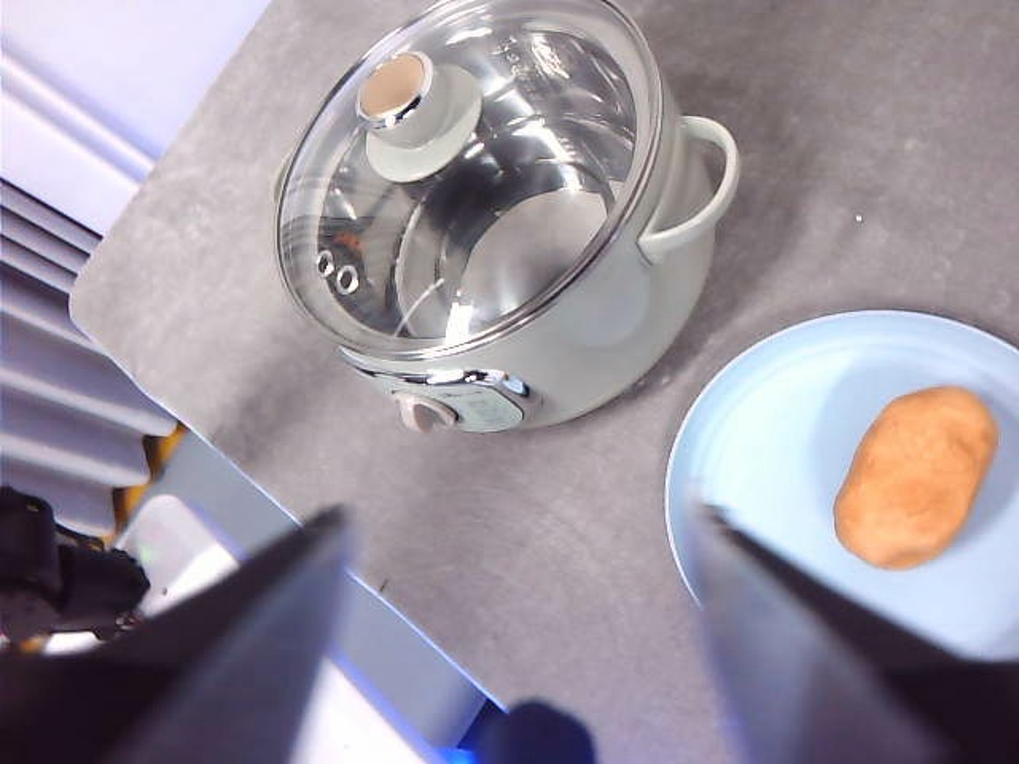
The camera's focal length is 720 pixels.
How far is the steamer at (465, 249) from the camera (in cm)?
36.9
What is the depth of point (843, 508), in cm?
33.5
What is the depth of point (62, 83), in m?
1.000
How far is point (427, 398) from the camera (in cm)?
39.6
